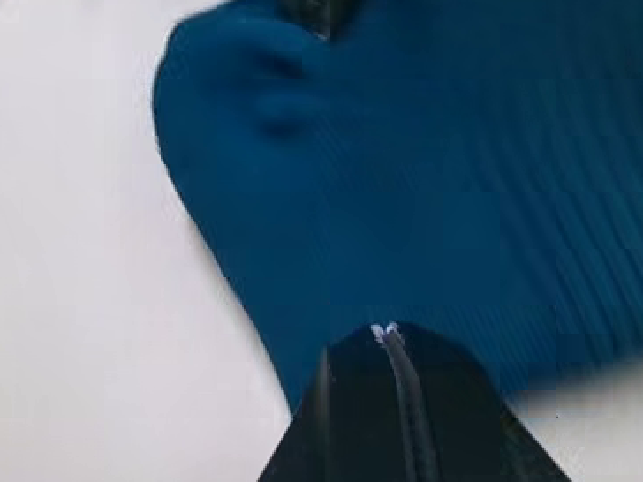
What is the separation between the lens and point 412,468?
6.3 centimetres

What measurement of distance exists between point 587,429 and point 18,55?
13.6 cm

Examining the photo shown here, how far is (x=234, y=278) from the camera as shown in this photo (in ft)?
0.383

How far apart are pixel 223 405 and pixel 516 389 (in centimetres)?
4.5

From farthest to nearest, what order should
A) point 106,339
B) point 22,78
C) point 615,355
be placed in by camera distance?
point 22,78
point 106,339
point 615,355

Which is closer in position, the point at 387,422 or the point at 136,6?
the point at 387,422

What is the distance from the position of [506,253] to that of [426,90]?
0.033 meters

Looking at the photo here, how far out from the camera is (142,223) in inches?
5.01

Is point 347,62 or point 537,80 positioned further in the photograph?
point 347,62

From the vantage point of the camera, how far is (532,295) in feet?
0.321

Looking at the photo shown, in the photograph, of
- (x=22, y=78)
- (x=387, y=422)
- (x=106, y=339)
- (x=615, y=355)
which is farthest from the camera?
(x=22, y=78)

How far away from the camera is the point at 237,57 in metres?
0.126

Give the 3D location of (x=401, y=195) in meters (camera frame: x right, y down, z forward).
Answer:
(0.013, -0.007, 0.112)

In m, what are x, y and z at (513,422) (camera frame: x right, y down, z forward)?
(0.020, 0.019, 0.071)

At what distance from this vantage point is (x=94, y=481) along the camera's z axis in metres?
0.107

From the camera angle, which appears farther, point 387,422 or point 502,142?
point 502,142

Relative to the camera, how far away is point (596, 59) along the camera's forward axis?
0.102m

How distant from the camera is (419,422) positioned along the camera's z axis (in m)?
0.069

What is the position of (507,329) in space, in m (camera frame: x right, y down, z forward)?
(0.027, 0.013, 0.098)

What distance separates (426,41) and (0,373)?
0.304 ft

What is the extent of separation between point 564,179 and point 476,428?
0.154ft

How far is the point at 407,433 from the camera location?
6.7 cm
